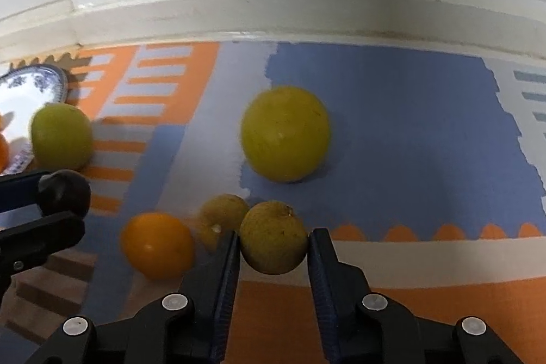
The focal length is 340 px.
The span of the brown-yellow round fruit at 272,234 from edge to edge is 24 mm.
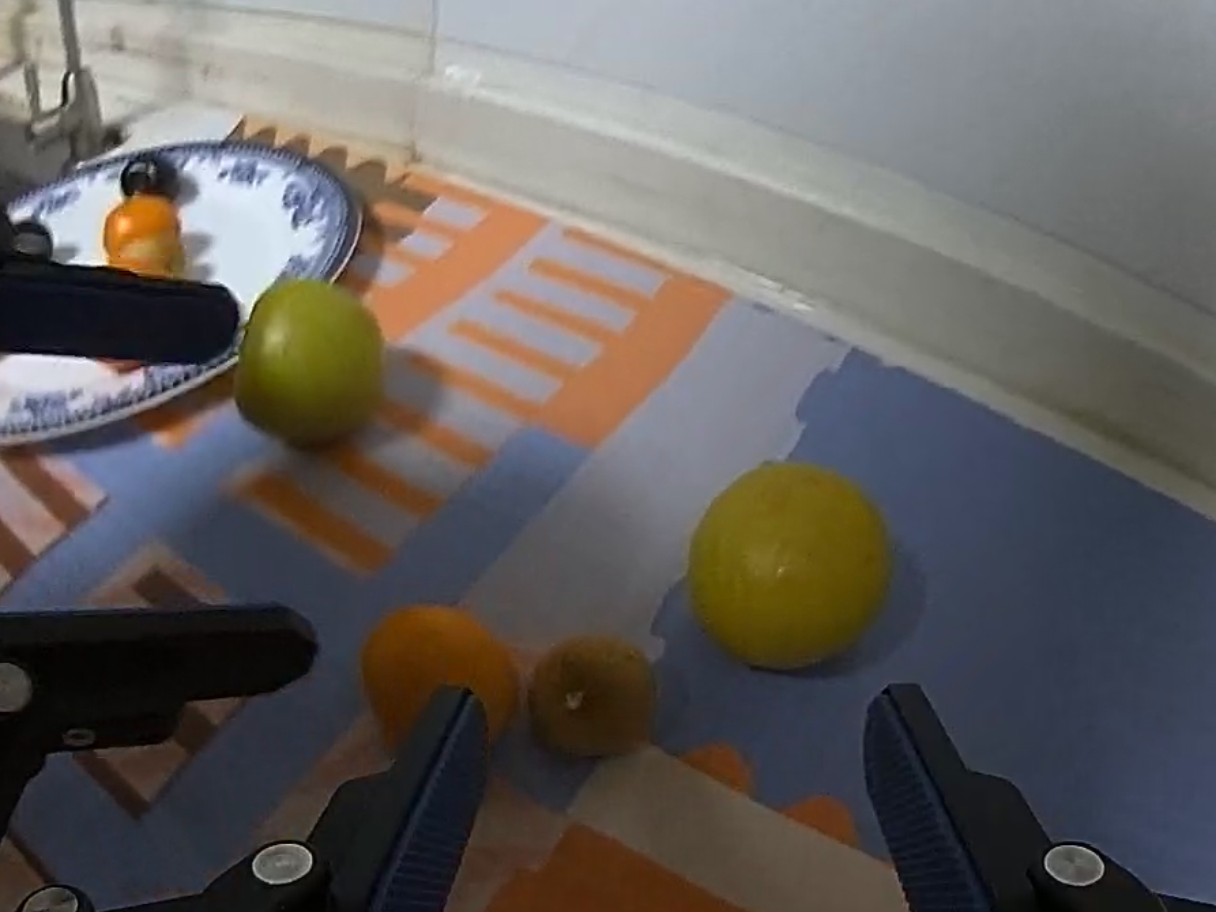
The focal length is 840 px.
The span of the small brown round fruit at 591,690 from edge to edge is 27 mm.
